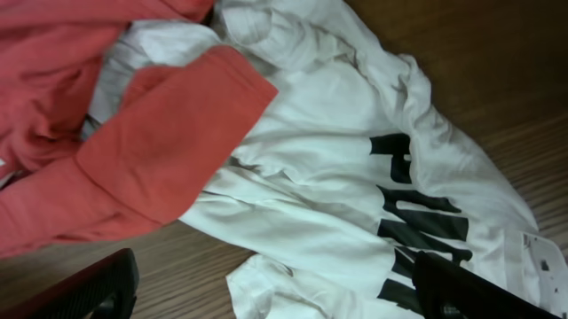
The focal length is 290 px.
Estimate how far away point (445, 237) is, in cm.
24.4
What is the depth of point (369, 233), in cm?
24.3
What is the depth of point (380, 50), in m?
0.205
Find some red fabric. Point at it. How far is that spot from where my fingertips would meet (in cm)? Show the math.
Where the fingertips would meet: at (280, 264), depth ~ 9.5 cm
Red fabric: at (111, 191), depth ~ 20.7 cm
Ahead = object depth - fingertip depth = 20.7 - 9.5 = 11.2 cm
Right of the fingertips ~ -12.3 cm
Down from the fingertips ~ -1.1 cm
Distance = sqrt(ahead**2 + right**2 + down**2) = sqrt(11.2**2 + (-12.3)**2 + (-1.1)**2) = 16.7 cm
